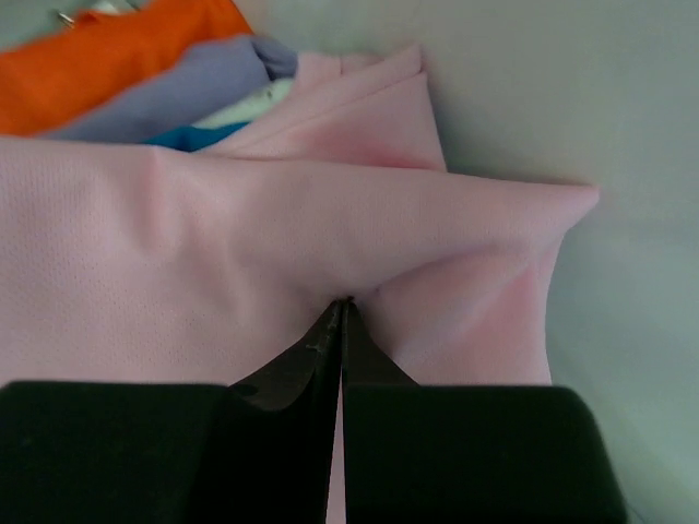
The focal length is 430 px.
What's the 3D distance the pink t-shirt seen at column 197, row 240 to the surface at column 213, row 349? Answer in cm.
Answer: 3.7
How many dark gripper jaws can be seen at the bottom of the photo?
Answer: Two jaws
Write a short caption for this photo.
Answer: A dark gripper reaches over a piece of pink fabric lying on a pale surface.
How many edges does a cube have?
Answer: Twelve edges
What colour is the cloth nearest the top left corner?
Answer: The cloth nearest the top left corner is orange.
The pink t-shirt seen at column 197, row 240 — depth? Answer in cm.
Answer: 14.1
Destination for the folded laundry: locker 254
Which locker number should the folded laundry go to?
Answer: The folded laundry should go to locker 254.
